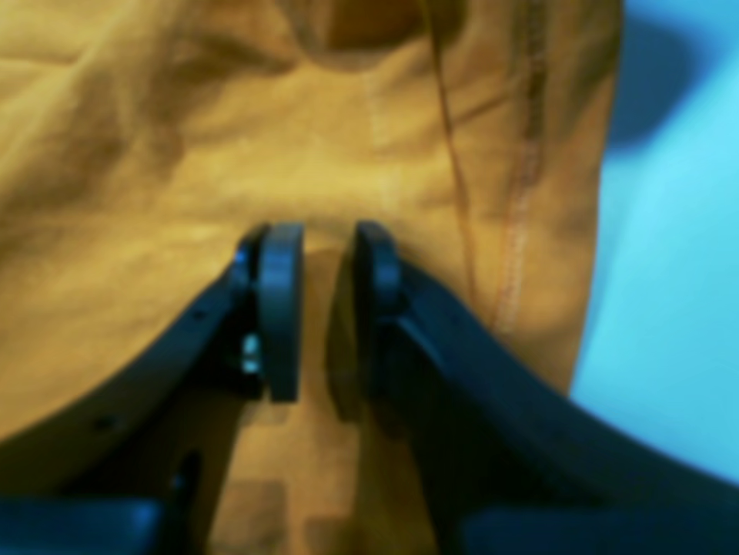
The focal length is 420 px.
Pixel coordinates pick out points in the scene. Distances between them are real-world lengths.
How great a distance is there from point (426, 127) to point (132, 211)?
87 mm

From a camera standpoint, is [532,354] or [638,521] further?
[532,354]

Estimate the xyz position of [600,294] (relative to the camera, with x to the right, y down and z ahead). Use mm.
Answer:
(55, 4, 107)

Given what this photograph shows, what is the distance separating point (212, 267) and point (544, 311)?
87 mm

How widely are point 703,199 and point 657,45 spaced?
0.037m

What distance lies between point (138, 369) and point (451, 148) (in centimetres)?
8.7

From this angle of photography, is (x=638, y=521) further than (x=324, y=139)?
No

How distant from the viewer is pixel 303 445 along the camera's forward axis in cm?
10.8

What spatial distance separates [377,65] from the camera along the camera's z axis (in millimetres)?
109

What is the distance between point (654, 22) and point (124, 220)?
5.75 inches

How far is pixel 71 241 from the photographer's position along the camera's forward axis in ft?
0.391

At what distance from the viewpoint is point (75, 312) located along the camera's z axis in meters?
0.119

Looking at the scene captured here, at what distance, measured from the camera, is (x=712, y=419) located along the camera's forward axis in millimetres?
103

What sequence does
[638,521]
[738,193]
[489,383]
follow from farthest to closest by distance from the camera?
[738,193]
[489,383]
[638,521]

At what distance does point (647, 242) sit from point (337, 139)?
7.9 cm

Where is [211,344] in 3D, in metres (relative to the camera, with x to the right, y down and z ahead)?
(-0.029, 0.012, 0.074)

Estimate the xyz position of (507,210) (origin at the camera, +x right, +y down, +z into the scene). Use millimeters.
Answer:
(33, -16, 105)

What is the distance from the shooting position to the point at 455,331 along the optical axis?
0.251 ft

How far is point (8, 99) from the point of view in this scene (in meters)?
0.120

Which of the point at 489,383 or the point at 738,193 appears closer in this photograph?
the point at 489,383

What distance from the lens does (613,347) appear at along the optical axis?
0.106 m

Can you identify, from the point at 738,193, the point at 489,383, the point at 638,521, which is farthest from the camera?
the point at 738,193

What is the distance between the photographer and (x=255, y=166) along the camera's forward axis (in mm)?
115
